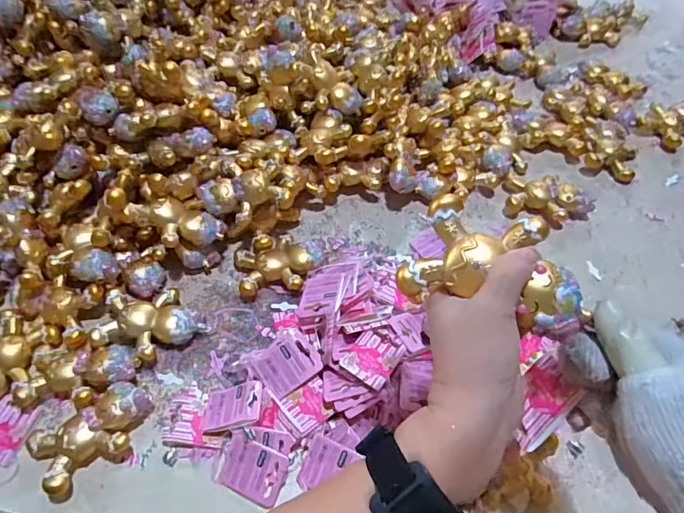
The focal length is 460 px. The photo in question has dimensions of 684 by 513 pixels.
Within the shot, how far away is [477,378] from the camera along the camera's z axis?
10.10 inches

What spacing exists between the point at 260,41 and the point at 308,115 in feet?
0.556

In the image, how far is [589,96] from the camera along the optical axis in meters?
0.755

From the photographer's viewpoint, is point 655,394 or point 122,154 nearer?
point 655,394

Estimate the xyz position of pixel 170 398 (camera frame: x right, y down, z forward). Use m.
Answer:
(-0.179, 0.148, 0.470)

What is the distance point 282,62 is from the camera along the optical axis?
2.032 feet

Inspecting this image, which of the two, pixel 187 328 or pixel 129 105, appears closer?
pixel 187 328

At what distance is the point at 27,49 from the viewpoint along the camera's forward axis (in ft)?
2.187

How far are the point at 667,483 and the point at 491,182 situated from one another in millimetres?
447

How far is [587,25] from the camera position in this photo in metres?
0.875

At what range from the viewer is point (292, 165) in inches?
23.70

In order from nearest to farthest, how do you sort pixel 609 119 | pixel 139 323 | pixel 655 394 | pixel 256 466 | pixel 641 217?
pixel 655 394 < pixel 256 466 < pixel 139 323 < pixel 641 217 < pixel 609 119

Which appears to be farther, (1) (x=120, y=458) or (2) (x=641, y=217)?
(2) (x=641, y=217)

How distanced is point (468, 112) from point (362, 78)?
17.7 centimetres

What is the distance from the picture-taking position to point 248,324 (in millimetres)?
520

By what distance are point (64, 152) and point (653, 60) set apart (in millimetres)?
981

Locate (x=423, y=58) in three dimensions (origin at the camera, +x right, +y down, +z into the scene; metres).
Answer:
(0.128, -0.311, 0.721)

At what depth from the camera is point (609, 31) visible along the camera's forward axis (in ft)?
2.902

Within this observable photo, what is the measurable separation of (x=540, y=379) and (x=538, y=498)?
16.6cm

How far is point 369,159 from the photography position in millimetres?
647

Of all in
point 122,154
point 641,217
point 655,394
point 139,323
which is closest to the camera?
point 655,394

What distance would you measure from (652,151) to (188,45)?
71.3 centimetres

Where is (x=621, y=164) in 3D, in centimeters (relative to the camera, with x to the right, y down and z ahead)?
(39.9, -13.1, 66.1)
